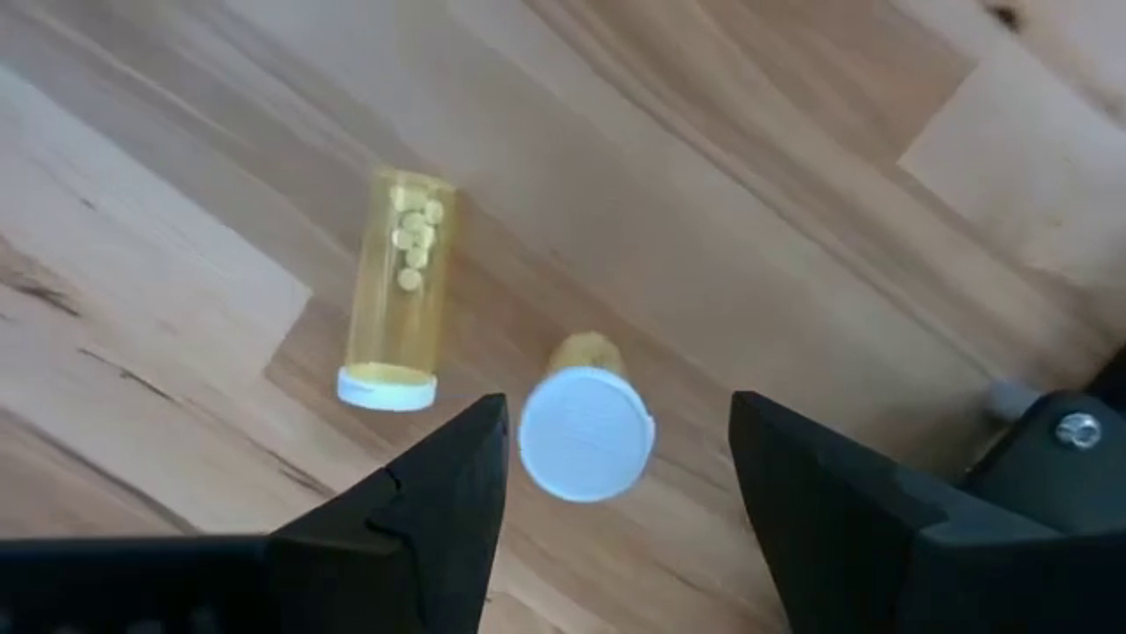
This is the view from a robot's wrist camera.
### To close the gap between the ribbed white-capped yellow bottle at 389,372 and the white cap at 588,432 by moving only the ribbed white-capped yellow bottle at 389,372, which way should the arm slide it in the image, right or left?
right

### Which way should the camera pan to push the ribbed white-capped yellow bottle at 389,372 out of the frame as quickly as possible: left or right?
right

